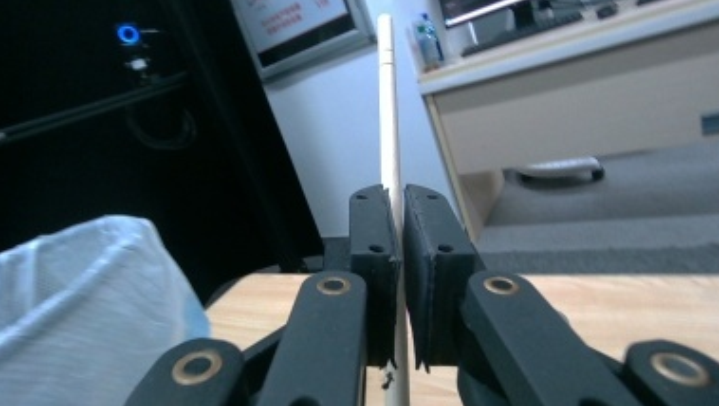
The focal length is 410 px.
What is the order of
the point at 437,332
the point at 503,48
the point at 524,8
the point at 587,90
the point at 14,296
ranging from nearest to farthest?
the point at 437,332 < the point at 14,296 < the point at 587,90 < the point at 503,48 < the point at 524,8

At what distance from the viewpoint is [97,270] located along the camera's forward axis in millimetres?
185

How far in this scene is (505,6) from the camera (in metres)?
1.62

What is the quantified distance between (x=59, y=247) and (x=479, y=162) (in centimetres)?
147.9

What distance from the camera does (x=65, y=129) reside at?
1306mm

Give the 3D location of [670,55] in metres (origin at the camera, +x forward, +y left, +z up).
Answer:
(1.145, -0.879, 0.416)

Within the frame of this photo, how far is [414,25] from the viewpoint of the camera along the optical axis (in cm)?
150.9

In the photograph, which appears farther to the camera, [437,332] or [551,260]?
[551,260]

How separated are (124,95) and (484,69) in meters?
1.26

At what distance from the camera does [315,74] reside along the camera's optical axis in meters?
1.72

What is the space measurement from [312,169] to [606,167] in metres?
1.41

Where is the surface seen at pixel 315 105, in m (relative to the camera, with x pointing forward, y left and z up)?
(1.802, 0.191, 0.430)

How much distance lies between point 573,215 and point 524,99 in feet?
1.97

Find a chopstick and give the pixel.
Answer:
[386, 109]

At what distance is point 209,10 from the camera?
4.918ft

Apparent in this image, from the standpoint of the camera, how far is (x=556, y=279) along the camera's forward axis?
0.49m

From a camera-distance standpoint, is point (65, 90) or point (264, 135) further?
point (264, 135)

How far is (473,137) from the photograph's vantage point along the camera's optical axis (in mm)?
1558
